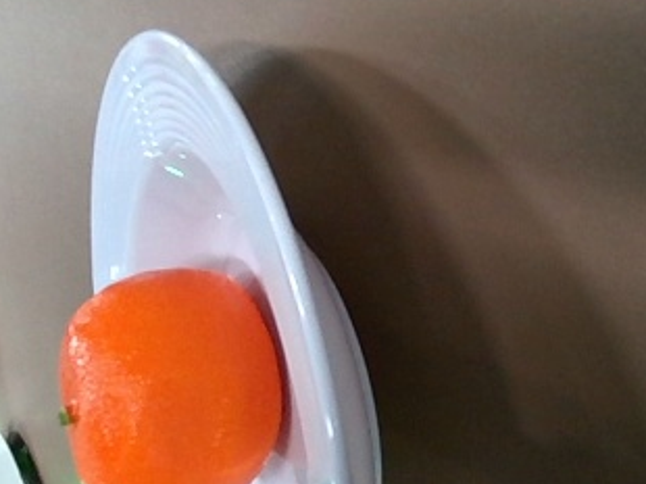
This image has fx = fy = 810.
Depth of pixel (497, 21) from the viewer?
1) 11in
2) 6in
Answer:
2)
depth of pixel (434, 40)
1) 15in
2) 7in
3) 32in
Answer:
2)
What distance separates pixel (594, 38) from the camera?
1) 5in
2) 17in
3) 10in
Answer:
1)
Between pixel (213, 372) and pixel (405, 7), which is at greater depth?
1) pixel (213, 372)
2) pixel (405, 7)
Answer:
1)
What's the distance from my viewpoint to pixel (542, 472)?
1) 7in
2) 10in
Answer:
1)
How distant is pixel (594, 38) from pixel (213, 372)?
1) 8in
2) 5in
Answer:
2)
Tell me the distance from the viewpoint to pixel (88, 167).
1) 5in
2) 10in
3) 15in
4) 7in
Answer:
3)
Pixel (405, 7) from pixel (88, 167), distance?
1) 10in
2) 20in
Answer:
1)
